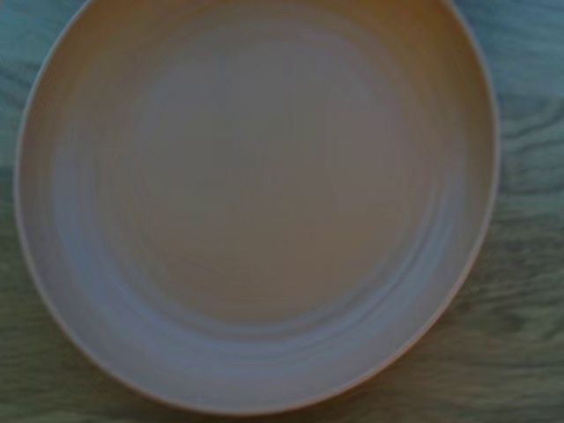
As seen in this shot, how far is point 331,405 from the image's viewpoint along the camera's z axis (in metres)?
0.222

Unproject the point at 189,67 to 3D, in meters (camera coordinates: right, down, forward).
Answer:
(-0.047, -0.068, 0.247)

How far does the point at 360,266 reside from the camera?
0.744 feet

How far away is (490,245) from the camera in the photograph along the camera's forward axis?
22.9 cm

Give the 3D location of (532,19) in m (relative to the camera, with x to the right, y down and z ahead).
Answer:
(0.111, -0.089, 0.243)

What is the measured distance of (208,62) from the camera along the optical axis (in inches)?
9.70

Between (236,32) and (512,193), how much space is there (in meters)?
0.144

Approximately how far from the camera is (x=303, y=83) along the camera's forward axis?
242 mm

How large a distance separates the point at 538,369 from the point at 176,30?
217mm

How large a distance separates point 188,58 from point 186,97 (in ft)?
0.061

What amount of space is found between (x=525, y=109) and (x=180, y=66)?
15.8 centimetres

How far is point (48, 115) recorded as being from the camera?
0.782 feet

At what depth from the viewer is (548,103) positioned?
0.237 meters

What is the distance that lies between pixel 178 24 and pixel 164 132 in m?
0.050

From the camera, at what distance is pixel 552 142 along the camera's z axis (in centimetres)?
23.5

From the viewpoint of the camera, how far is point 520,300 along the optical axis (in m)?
0.225

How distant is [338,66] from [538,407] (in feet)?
0.553

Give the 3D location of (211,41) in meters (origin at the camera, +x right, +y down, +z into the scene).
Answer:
(-0.036, -0.080, 0.247)
